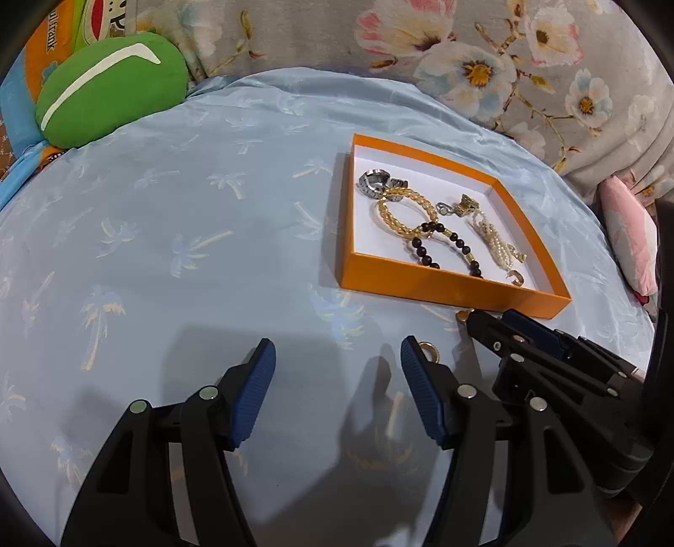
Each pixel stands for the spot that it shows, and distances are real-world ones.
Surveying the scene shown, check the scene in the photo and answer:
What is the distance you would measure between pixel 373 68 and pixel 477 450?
0.580 m

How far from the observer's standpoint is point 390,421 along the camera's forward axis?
0.112 meters

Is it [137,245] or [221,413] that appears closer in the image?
[221,413]

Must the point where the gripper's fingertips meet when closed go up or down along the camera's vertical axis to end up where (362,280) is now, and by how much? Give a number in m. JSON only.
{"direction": "up", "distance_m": 0.031}

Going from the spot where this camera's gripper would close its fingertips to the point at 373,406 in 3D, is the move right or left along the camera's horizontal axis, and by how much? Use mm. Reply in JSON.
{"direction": "right", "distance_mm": 19}

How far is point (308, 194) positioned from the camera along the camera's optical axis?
22.4cm

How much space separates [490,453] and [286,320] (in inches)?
4.60

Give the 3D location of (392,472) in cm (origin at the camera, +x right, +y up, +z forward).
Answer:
(2.7, -9.5, 9.4)

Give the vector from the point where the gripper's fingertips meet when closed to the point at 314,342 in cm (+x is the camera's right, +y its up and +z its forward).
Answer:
(-1.2, -0.2, 0.4)

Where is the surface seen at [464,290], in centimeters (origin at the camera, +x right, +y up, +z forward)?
(8.3, -1.1, 15.4)

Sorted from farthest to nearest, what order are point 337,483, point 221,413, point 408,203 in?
point 408,203, point 337,483, point 221,413

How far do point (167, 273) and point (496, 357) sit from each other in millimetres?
225

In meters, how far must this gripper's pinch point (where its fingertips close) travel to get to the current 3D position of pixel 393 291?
0.051

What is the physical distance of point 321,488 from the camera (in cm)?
8.5

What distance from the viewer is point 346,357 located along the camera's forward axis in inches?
5.18

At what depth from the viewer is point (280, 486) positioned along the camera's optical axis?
83 mm

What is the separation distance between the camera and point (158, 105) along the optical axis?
32.4cm

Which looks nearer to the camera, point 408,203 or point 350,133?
point 408,203

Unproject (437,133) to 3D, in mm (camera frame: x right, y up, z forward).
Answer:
(175, 244, 379)

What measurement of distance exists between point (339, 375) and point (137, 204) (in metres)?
0.220

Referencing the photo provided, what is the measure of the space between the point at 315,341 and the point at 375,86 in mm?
440

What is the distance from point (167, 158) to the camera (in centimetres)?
23.3

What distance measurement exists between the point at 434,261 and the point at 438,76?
1.510 feet

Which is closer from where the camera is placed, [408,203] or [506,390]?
[506,390]

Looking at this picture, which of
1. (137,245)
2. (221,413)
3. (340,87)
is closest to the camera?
(221,413)

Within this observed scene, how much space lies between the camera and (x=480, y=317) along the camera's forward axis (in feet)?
0.465

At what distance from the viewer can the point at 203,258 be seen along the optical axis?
155mm
